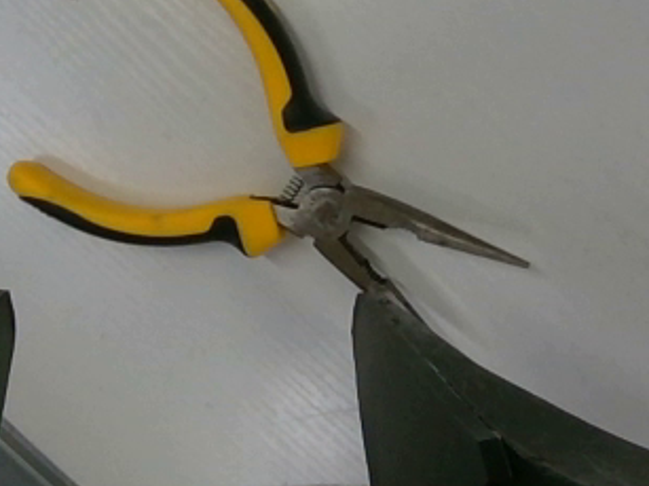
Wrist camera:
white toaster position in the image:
white toaster not visible
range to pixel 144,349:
0.278 m
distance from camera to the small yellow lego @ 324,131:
small yellow lego not found
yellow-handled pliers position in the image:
286,75
